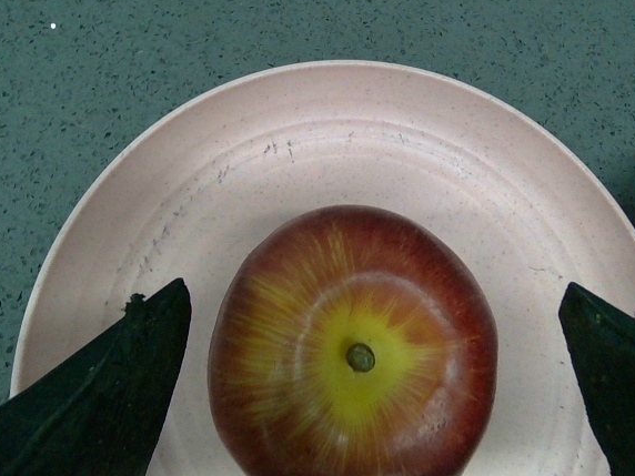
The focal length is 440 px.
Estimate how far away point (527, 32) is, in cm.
23.6
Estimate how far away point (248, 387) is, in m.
0.094
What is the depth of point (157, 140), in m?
0.162
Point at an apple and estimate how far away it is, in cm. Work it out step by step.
Pixel: (351, 365)
Edges: (211, 340), (496, 340)
Apparent size = 496 - 211 = 285 px
True size ≈ 6.8 cm
Distance from the camera = focal length · true size / apparent size = 440 · 6.8 / 285 = 10.5 cm
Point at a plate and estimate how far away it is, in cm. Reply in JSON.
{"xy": [290, 140], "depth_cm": 18.4}
